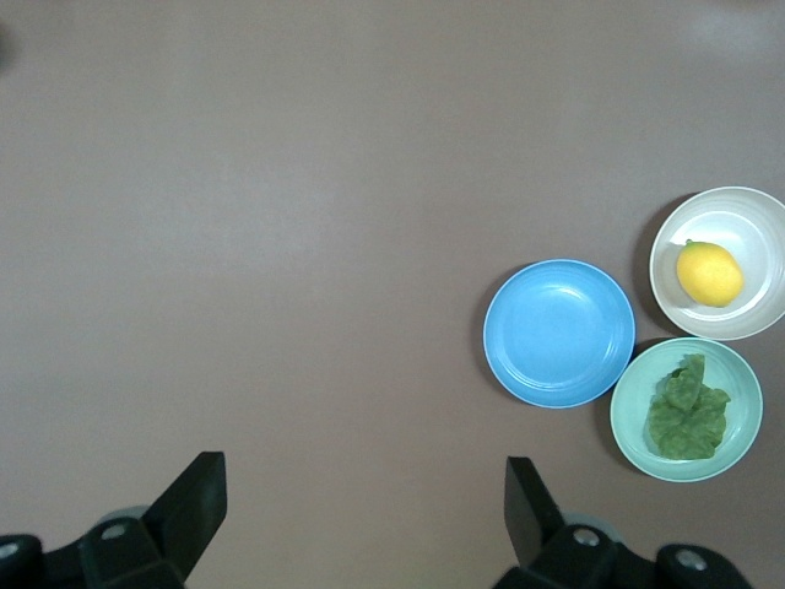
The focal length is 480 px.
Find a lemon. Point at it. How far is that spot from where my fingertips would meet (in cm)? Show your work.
Where the fingertips would meet: at (366, 479), depth ≈ 16.4 cm
Lemon: at (709, 275), depth ≈ 57.3 cm
Ahead = object depth - fingertip depth = 57.3 - 16.4 = 40.9 cm
Right of the fingertips ≈ 39.1 cm
Down from the fingertips ≈ -9.2 cm
Total distance = √(ahead² + right² + down²) = √(40.9² + 39.1² + (-9.2)²) = 57.3 cm
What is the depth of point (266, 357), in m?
0.666
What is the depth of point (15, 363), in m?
0.681
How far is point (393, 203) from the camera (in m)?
0.639
